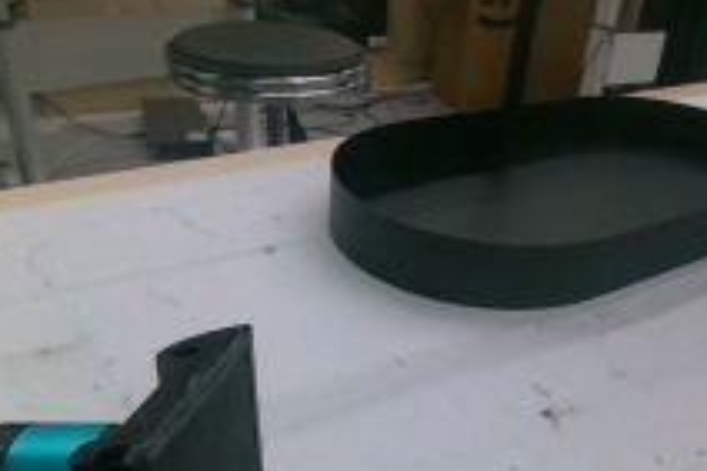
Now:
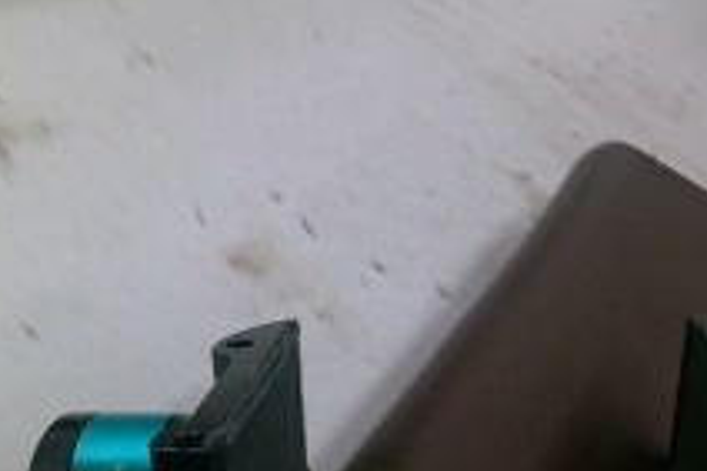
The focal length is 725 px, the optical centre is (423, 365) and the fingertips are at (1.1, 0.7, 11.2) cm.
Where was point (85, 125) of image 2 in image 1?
[592, 409]
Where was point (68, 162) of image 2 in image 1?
[588, 428]
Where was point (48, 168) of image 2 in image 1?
[578, 431]
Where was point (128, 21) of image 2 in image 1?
[605, 353]
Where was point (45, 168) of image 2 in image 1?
[576, 431]
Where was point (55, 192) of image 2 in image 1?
[582, 443]
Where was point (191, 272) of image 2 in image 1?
out of view
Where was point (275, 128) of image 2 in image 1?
[696, 412]
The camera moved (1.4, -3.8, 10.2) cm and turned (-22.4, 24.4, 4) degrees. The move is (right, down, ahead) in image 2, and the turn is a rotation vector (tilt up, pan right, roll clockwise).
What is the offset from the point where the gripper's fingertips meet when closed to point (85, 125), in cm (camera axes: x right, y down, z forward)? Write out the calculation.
Same point in image 1: (592, 409)
Lens distortion: small
Without the rotation = (592, 409) rotated by (22.4, -24.4, -4) degrees = (267, 111)
Parallax in x = 267 − 85 = 182 px
Pixels from centre = 267 − 423 = -156 px
Depth = (focal length × move right − pixels from centre × move ahead) / parallax = (725 × 1.4 − (-156) × 10.2) / 182 = (1015 − (-1591.2)) / 182 = 2606.2 / 182 = 14.3 cm
Right of the camera = (x − centre x) × depth / focal length = (85 − 423) × 14.3 / 725 = -6.7 cm
Down from the camera = (y − centre y) × depth / focal length = (125 − 365) × 14.3 / 725 = -4.7 cm
From the fingertips = (right, down, depth) − fingertips = (-6.7, -4.7, 14.3) − (1.1, 0.7, 11.2) = (-7.8, -5.4, 3.1) cm
Would closing now pinch that exact spot? no
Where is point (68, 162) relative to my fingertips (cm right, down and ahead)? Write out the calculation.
Same point in image 1: (588, 428)
Lens distortion: small
Without the rotation = (588, 428) rotated by (22.4, -24.4, -4) degrees = (264, 132)
Parallax in x = 264 − 68 = 196 px
Pixels from centre = 264 − 423 = -159 px
Depth = (focal length × move right − pixels from centre × move ahead) / parallax = (725 × 1.4 − (-159) × 10.2) / 196 = (1015 − (-1621.8)) / 196 = 2636.8 / 196 = 13.5 cm
Right of the camera = (x − centre x) × depth / focal length = (68 − 423) × 13.5 / 725 = -6.6 cm
Down from the camera = (y − centre y) × depth / focal length = (162 − 365) × 13.5 / 725 = -3.8 cm
From the fingertips = (right, down, depth) − fingertips = (-6.6, -3.8, 13.5) − (1.1, 0.7, 11.2) = (-7.7, -4.5, 2.3) cm
Would closing now pinch that exact spot? no
